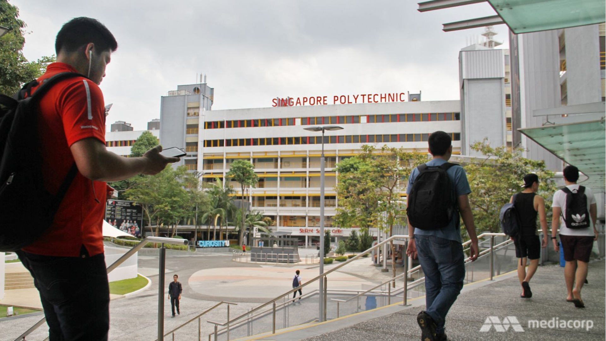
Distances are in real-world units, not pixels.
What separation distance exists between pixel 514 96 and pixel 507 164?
1366 centimetres

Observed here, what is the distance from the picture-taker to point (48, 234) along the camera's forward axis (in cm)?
150

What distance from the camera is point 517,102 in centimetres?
3131

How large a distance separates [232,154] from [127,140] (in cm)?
1935

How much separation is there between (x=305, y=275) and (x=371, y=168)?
849 centimetres

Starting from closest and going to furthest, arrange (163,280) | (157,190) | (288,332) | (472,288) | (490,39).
1. (163,280)
2. (288,332)
3. (472,288)
4. (157,190)
5. (490,39)

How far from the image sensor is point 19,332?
296cm

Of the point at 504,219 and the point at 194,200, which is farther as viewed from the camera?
the point at 194,200

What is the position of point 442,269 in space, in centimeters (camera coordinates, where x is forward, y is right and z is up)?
(339, 102, -73)

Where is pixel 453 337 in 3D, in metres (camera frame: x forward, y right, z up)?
(3.76, 1.22, -1.36)

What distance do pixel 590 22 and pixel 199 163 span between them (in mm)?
67280

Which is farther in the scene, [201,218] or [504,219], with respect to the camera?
[201,218]

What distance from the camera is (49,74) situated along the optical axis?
1.66 metres

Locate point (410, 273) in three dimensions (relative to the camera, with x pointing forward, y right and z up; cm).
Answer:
(695, 162, -154)

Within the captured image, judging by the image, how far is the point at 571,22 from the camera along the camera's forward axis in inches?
186

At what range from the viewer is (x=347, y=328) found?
4.23m

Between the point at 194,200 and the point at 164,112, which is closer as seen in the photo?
the point at 194,200

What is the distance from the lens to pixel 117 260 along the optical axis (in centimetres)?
291

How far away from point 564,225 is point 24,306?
5463 mm

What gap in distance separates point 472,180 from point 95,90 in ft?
73.7

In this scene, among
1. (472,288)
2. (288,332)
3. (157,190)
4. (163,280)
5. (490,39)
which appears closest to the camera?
(163,280)

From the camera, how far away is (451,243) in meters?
3.35

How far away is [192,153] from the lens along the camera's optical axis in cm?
6981
